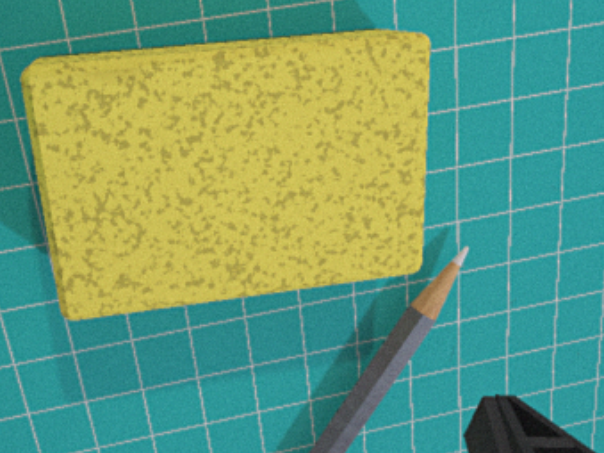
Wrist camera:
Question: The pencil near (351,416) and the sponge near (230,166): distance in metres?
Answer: 0.102 meters.

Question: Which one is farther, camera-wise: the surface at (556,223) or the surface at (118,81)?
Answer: The surface at (556,223).

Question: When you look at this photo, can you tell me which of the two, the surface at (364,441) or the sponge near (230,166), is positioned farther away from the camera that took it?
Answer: The surface at (364,441).

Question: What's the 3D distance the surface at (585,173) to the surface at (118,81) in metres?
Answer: 0.152 meters.

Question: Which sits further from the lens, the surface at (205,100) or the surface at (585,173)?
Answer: The surface at (585,173).

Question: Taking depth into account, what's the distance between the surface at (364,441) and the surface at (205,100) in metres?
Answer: 0.139 meters.

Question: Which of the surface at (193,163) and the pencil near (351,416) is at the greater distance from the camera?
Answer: The pencil near (351,416).

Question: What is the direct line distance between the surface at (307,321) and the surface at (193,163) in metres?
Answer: 0.078 meters.

